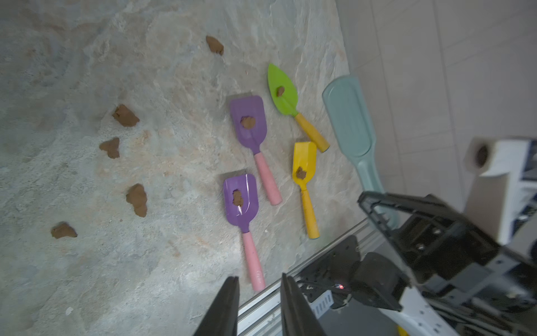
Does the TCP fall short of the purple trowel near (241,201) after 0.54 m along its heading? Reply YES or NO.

NO

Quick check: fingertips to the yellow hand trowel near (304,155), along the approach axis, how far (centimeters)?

33.3 cm

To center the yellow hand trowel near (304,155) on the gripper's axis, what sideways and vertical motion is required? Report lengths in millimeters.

right: 98 mm, then down: 63 mm

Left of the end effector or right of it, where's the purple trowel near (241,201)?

left

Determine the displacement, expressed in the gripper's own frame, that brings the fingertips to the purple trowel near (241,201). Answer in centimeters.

left: 3.6 cm, then down: 10.6 cm, then forward: 22.9 cm

